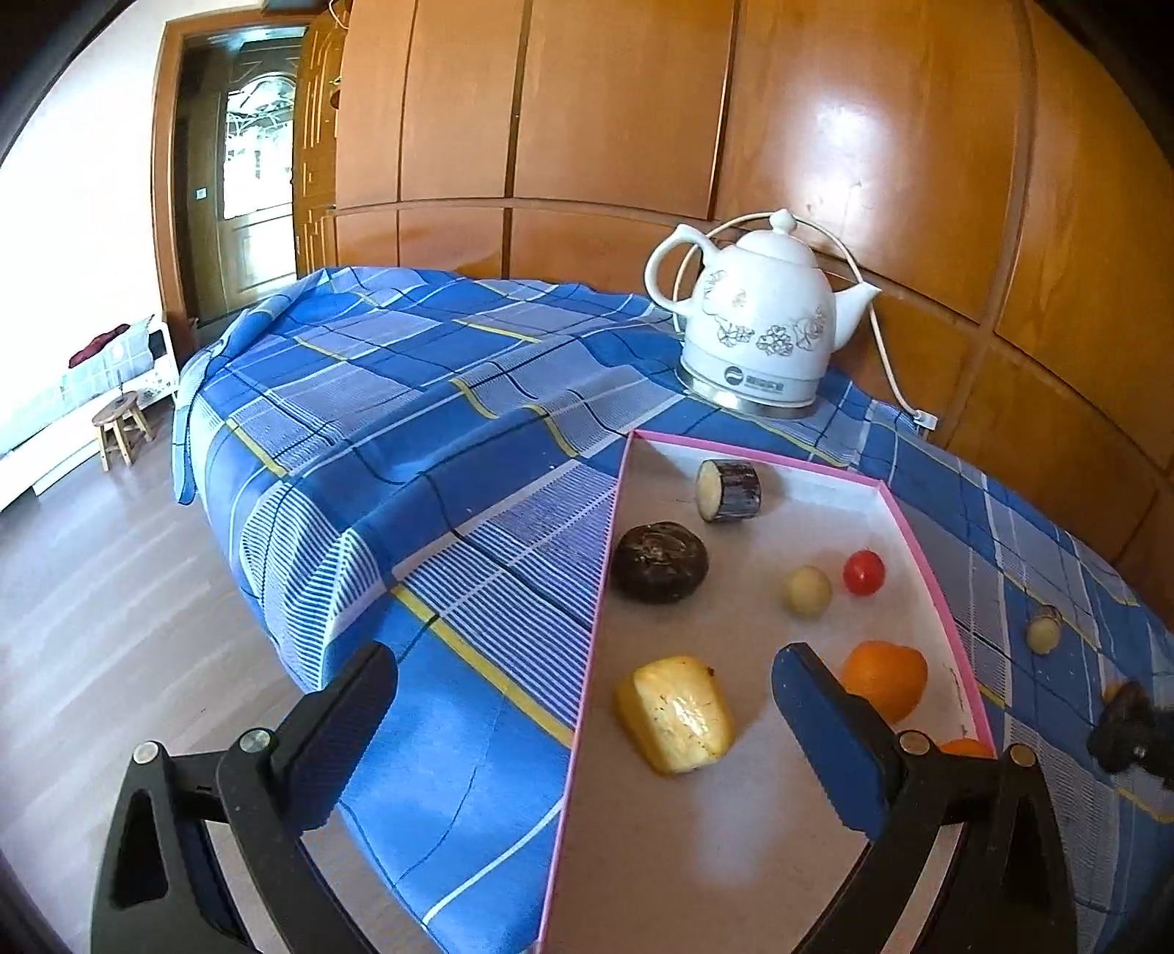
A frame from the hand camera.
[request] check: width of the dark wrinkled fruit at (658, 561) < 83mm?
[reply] Yep
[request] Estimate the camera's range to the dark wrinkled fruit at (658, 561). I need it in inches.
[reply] 7.9in
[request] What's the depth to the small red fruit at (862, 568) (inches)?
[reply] 8.3in
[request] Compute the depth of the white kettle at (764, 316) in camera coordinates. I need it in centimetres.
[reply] 33.9cm
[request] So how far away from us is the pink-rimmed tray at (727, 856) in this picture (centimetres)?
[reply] 11.9cm
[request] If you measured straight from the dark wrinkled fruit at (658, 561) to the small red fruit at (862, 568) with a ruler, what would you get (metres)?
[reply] 0.120m
